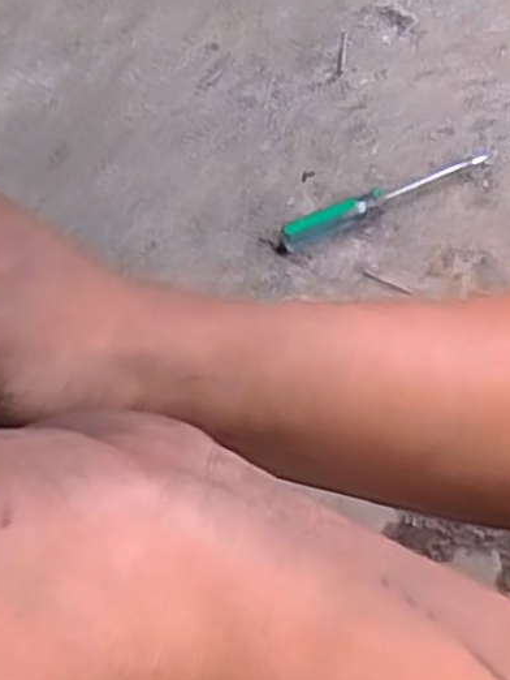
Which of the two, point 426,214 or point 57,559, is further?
point 426,214

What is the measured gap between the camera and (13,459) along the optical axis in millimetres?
159

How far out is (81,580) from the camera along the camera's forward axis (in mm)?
155

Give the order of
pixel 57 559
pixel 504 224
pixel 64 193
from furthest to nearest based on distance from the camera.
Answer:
pixel 64 193 > pixel 504 224 > pixel 57 559

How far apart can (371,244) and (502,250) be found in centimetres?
10.7

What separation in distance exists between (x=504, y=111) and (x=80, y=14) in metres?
0.41

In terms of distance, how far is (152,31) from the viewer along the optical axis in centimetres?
81.4

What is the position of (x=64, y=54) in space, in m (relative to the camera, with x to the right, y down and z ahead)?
(-0.176, -0.265, 0.821)

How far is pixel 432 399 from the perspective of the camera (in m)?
0.27

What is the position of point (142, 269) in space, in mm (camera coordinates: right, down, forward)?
(-91, -61, 755)

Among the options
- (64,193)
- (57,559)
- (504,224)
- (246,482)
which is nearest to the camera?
(57,559)

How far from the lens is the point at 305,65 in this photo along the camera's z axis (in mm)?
776

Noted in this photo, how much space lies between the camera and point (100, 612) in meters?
0.16

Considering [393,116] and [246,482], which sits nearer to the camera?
[246,482]

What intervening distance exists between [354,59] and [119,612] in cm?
68.4

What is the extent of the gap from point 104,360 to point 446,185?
1.777 ft

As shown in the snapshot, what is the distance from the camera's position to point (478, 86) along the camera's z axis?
2.443 ft

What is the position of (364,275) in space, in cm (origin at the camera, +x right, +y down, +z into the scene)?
(8.9, -5.2, 71.1)

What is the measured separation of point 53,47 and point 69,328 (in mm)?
677

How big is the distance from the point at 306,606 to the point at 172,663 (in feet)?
0.08

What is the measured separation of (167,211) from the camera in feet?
2.50

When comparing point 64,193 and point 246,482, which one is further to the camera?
point 64,193

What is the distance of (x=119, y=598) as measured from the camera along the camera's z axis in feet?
0.52
